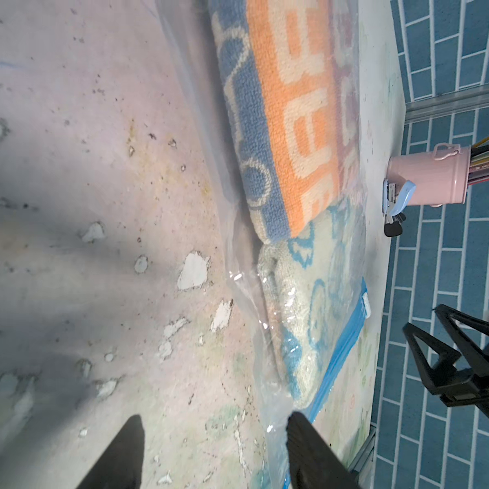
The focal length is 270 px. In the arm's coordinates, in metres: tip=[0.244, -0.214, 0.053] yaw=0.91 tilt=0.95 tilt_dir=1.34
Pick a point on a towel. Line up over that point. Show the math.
Towel: at (286, 43)
Going straight down, the gripper lands at: (144, 378)
Gap right in the picture ≈ 0.057 m
Gap up in the picture ≈ 0.139 m
Picture right, in the arm's axes = (cos(yaw), sin(yaw)) = (cos(0.91), sin(0.91)) = (0.614, 0.790)
Picture up, in the arm's axes = (-sin(yaw), cos(yaw)) = (-0.790, 0.614)
Move = gap right × picture right + gap up × picture up = 0.057 × (0.614, 0.790) + 0.139 × (-0.790, 0.614) = (-0.075, 0.130) m
Target = tip + move = (0.244, -0.214) + (-0.075, 0.130) = (0.169, -0.084) m
Length of the move = √((-0.075)² + 0.130²) = 0.150 m
Lined up already (within 0.02 m)? 0.150 ≥ 0.02, so no
